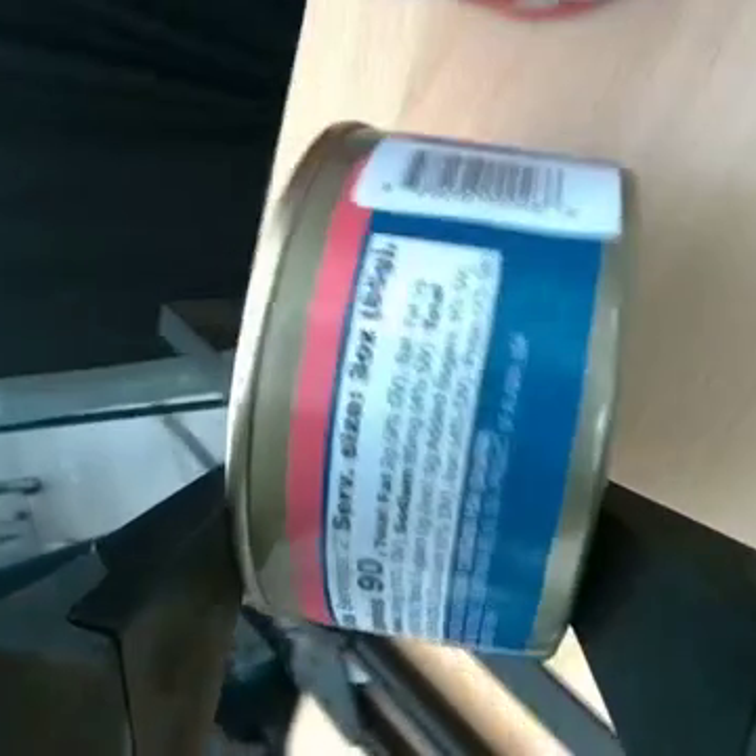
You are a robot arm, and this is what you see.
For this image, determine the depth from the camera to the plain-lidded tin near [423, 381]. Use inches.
roughly 2.8 inches

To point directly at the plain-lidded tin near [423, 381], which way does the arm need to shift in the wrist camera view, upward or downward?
up

